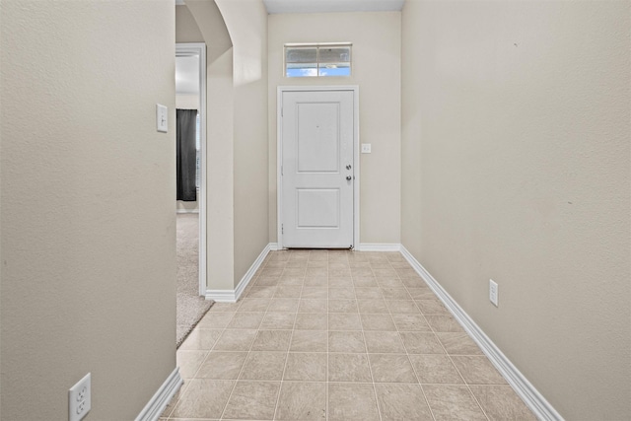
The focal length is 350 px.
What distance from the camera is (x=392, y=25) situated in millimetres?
4051

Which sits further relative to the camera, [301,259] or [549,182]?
[301,259]

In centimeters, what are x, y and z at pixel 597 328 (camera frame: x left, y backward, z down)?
(-86, -105, 36)

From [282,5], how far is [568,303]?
396 centimetres

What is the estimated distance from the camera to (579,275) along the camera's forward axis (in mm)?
1127

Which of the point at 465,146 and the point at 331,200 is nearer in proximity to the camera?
the point at 465,146

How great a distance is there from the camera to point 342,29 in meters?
4.08

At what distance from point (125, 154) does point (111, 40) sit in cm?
34

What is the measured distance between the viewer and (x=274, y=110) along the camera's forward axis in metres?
4.11

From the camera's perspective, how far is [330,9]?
13.1ft

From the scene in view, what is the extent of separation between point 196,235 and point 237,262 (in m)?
3.01

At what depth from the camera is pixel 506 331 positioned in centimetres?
160

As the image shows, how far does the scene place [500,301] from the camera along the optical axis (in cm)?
166

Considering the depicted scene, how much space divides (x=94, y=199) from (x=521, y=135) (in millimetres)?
1602

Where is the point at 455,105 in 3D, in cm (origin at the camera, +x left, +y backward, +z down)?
(-92, -226, -69)

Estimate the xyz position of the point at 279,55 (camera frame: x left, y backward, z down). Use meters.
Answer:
(0.42, -4.08, -1.82)

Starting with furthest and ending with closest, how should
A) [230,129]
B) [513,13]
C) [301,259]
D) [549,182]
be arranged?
[301,259] > [230,129] > [513,13] > [549,182]

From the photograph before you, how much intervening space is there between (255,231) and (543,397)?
2.62m

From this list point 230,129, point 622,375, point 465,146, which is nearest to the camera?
point 622,375

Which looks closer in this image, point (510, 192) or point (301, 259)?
point (510, 192)

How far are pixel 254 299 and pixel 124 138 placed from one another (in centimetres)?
176

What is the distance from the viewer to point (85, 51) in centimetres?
94

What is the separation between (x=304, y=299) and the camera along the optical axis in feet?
8.52
